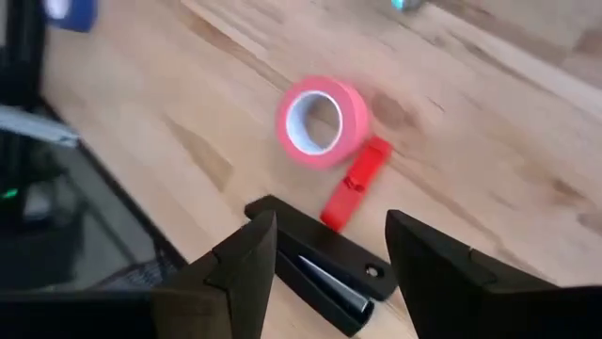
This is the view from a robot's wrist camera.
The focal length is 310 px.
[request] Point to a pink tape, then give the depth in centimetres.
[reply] (322, 121), 22.8 centimeters
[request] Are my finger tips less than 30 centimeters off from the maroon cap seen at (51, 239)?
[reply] not in this picture
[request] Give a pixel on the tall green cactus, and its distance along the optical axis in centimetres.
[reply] tall green cactus not found
